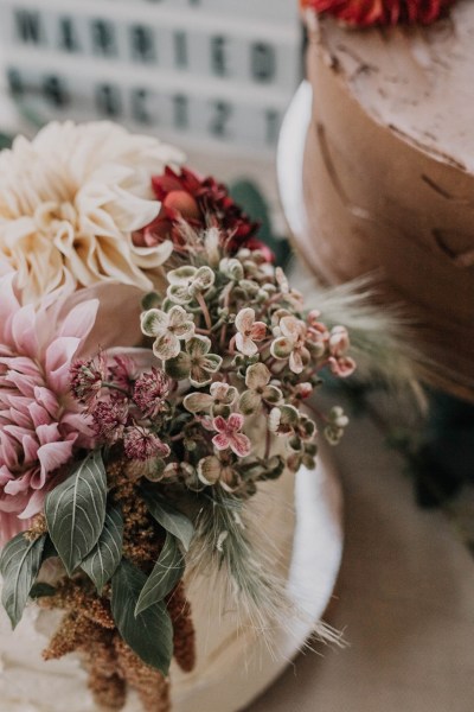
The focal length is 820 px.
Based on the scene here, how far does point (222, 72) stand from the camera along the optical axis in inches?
48.7

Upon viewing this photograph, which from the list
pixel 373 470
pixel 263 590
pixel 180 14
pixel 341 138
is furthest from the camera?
pixel 180 14

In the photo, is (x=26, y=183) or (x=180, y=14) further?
(x=180, y=14)

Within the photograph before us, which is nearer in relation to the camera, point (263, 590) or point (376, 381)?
point (263, 590)

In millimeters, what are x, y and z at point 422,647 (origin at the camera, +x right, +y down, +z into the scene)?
(176, 276, 772)

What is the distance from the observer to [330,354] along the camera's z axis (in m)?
0.57

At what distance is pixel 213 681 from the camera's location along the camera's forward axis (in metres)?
0.64

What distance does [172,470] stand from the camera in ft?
1.63

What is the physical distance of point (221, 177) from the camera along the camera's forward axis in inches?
51.9

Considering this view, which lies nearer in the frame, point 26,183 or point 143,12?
point 26,183

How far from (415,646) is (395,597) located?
0.16 feet

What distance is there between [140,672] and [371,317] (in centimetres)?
33

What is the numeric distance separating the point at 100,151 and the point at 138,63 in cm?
74

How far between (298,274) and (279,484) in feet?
1.59

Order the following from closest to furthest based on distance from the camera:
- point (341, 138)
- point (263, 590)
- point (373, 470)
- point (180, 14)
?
point (263, 590)
point (341, 138)
point (373, 470)
point (180, 14)

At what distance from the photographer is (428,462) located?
2.96ft

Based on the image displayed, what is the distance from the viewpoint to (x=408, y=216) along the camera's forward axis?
2.18 feet

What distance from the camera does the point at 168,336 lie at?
0.48 meters

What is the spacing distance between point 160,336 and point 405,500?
49cm

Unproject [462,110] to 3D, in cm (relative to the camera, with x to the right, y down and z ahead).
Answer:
(18, -19, 64)

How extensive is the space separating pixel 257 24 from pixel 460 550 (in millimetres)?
782

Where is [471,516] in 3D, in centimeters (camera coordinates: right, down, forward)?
(25, 17, 88)

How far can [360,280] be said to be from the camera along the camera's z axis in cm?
75
